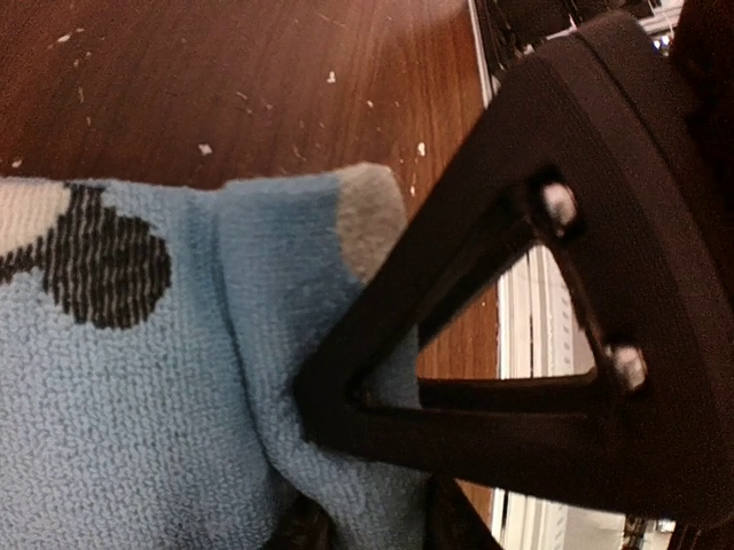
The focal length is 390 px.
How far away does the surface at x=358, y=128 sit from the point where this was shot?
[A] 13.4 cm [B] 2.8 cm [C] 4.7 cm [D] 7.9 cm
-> A
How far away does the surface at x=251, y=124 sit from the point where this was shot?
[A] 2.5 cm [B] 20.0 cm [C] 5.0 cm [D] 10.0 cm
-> D
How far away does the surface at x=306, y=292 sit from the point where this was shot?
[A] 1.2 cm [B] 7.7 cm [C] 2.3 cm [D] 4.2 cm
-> B
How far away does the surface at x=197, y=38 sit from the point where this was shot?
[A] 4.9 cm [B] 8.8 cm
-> B
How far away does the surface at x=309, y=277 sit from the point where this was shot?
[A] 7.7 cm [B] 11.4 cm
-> A
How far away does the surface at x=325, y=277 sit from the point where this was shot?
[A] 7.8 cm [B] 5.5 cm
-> A
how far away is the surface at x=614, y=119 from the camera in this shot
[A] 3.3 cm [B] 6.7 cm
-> A
